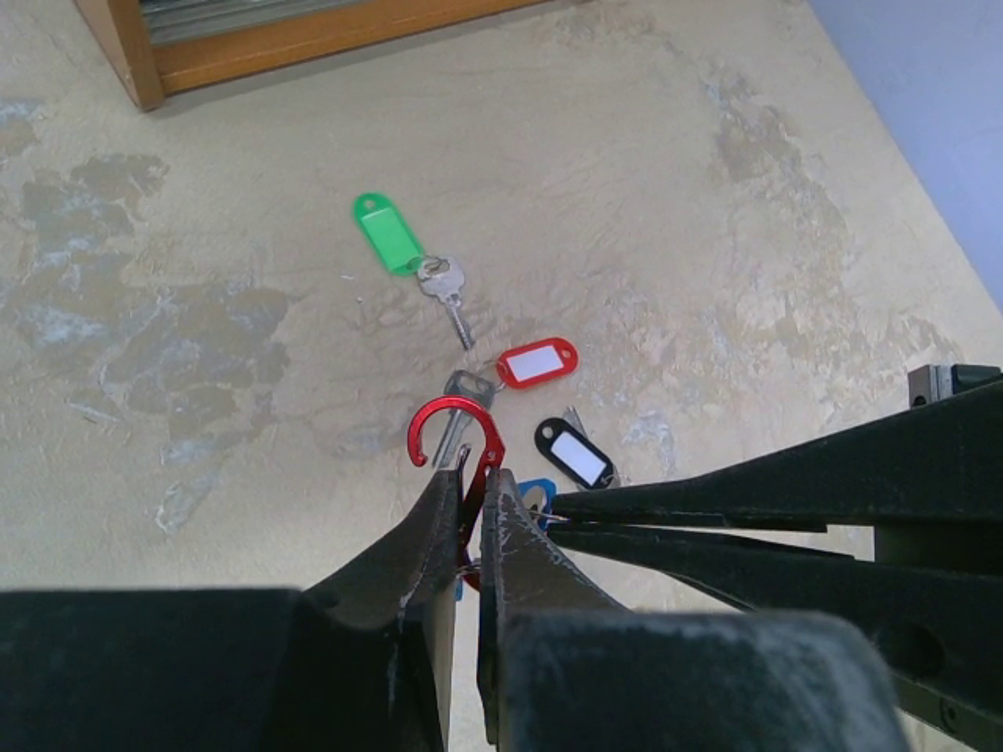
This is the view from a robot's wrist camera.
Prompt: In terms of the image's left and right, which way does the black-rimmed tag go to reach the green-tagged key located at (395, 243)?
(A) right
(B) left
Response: B

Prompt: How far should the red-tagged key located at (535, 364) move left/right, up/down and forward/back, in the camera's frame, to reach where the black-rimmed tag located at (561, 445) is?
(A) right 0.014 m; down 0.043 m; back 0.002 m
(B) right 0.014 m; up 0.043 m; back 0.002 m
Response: A

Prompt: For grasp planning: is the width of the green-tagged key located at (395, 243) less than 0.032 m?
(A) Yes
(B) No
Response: A

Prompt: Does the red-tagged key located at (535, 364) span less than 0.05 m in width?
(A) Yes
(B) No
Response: A

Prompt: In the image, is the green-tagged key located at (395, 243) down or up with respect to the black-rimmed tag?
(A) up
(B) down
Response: A

